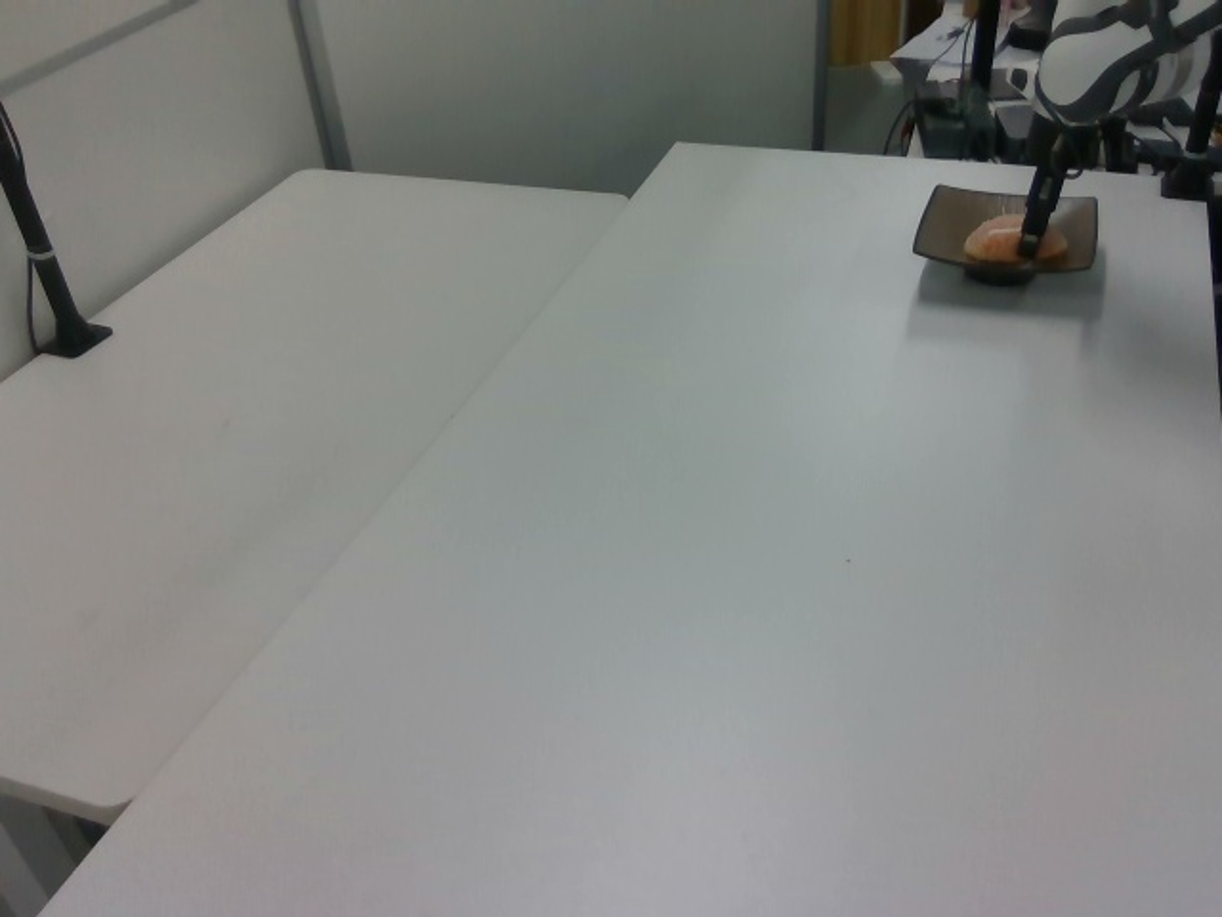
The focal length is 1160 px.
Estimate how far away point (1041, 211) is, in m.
1.360
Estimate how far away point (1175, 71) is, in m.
1.172
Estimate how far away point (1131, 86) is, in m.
1.152
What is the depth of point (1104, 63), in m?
1.131
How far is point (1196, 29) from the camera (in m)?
1.050
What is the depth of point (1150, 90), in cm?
117.4
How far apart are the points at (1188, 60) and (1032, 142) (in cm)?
20.9
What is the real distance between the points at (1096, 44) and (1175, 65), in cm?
10.1
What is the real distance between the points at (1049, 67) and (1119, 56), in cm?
7.7
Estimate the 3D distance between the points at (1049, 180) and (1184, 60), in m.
0.216
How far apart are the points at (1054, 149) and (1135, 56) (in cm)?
23.6
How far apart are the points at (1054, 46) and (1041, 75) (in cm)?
3.1
